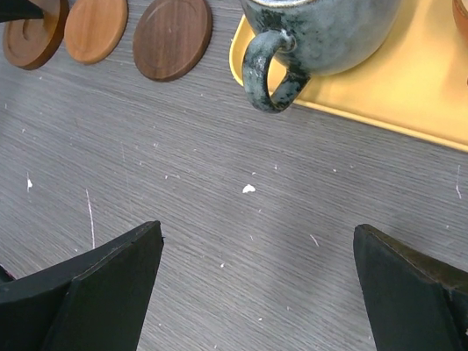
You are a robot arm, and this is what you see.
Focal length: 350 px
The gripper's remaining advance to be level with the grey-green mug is 0.099 m.
